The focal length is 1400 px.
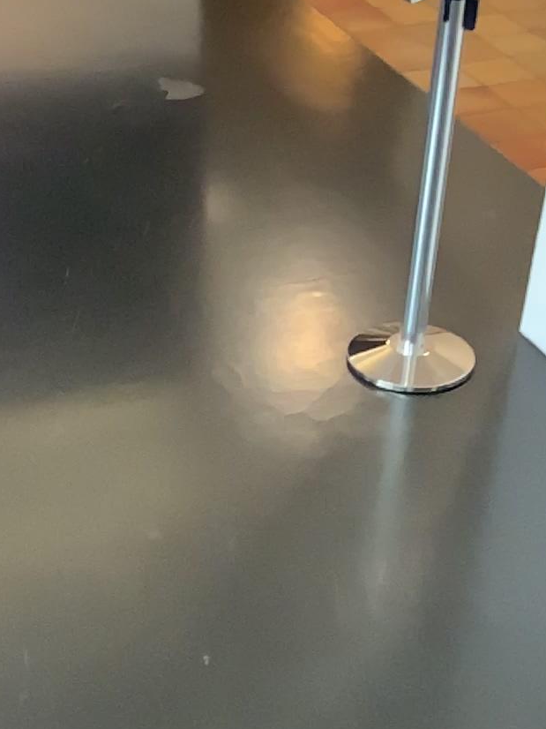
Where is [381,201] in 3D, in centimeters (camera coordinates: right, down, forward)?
(36, -55, 490)

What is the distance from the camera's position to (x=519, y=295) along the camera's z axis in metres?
4.31

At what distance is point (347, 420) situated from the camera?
3737mm

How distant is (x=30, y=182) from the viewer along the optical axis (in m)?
4.98

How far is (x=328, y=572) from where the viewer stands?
10.5 feet

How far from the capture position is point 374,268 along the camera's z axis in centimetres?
447

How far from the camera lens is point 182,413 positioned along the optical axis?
373 centimetres

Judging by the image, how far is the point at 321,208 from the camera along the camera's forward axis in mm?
4821

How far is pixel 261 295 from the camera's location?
4290 millimetres

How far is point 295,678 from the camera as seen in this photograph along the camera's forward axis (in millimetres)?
2921
